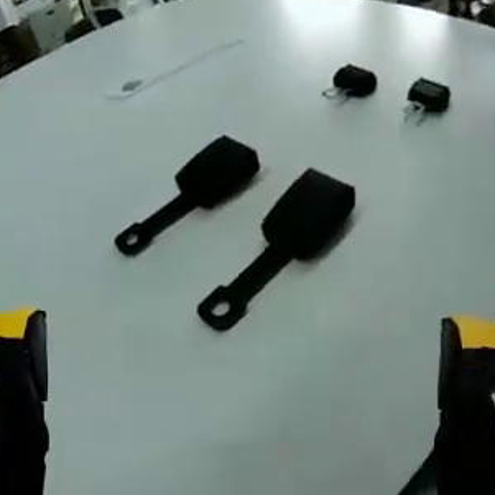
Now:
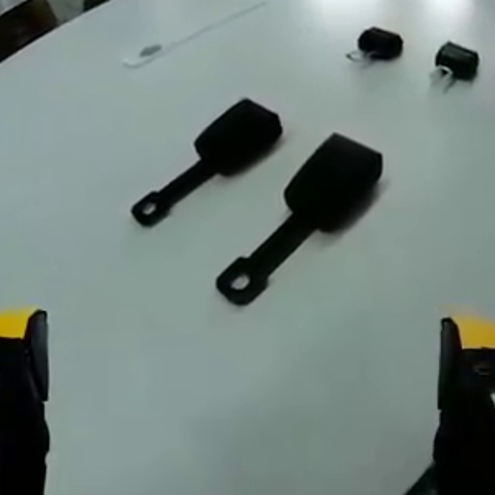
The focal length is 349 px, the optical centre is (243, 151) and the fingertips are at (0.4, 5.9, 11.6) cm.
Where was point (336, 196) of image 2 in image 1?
[311, 228]
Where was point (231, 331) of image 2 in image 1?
[212, 356]
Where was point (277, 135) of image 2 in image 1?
[254, 171]
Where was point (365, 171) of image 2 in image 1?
[339, 204]
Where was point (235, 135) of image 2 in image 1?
[214, 170]
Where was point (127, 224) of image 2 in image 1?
[110, 253]
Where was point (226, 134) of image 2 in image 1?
[205, 168]
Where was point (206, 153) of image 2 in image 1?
[186, 187]
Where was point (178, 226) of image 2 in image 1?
[160, 256]
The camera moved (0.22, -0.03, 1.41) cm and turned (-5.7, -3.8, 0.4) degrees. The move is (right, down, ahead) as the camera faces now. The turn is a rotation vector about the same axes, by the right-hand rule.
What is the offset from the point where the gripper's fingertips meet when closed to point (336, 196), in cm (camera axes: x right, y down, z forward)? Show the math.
In image 1: (311, 228)
Lens distortion: small
Corrected for the turn = (311, 228) rotated by (5.7, 3.8, -0.4) degrees = (334, 193)
Shift in y = 193 - 196 = -3 px, too small to triangulate
Depth by eye ≈ 24.4 cm
Right of the camera ≈ 6.6 cm
Down from the camera ≈ 3.3 cm
Offset = (right, down, depth) - fingertips = (6.6, 3.3, 24.4) - (0.4, 5.9, 11.6) = (6.2, -2.6, 12.8) cm
Between the fingers? no
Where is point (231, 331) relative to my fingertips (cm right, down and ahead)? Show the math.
In image 1: (212, 356)
Lens distortion: too large to triangulate
Depth by eye ≈ 21.3 cm
Right of the camera ≈ -0.8 cm
Down from the camera ≈ 12.1 cm
Offset = (right, down, depth) - fingertips = (-0.8, 12.1, 21.3) - (0.4, 5.9, 11.6) = (-1.2, 6.2, 9.7) cm
Between the fingers? no
